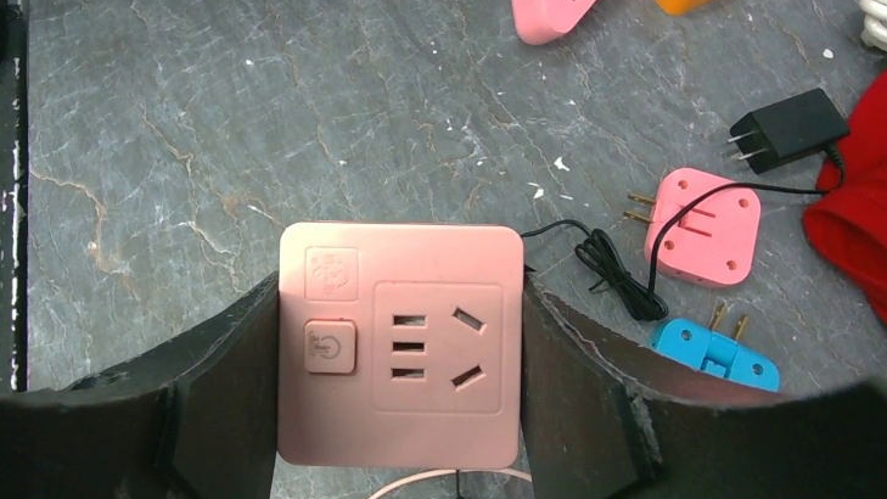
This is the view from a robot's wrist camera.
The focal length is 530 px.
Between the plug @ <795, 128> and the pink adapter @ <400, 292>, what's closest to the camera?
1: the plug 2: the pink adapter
2
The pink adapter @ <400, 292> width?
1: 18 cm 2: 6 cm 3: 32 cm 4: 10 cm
2
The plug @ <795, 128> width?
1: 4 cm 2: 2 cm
1
